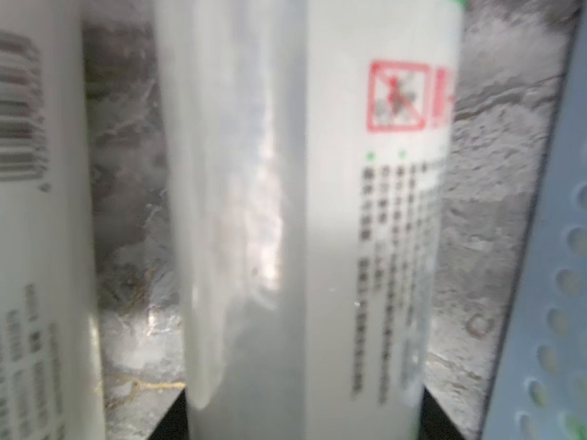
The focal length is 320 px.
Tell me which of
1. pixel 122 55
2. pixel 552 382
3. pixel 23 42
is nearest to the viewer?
pixel 23 42

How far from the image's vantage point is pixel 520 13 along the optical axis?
0.329ft

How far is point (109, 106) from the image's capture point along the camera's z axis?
0.095 m

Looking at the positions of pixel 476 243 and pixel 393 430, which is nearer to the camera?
pixel 393 430

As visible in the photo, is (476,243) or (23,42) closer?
(23,42)

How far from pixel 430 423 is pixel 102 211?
0.106m

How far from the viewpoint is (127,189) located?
10.2 cm

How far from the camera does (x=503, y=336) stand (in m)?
0.136

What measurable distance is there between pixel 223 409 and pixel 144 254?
63 millimetres

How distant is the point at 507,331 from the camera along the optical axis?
0.135m

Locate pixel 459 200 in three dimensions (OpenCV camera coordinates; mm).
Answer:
(61, -7, 115)

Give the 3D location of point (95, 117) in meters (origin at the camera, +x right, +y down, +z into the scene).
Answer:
(-0.058, -0.029, 0.096)

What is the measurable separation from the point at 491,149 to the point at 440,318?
6.4cm

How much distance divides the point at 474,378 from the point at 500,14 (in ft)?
0.440

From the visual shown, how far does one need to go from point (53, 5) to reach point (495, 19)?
12.2cm

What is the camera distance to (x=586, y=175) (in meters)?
0.097

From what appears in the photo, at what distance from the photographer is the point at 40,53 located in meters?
0.066

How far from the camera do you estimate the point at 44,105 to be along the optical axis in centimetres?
6.9

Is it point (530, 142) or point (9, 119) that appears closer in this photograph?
point (9, 119)

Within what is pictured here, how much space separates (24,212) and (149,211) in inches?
1.48

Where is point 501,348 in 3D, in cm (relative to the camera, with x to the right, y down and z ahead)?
(9.0, 5.2, 13.7)

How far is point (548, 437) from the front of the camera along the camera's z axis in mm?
113

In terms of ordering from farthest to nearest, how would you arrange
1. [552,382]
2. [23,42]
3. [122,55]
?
[552,382], [122,55], [23,42]
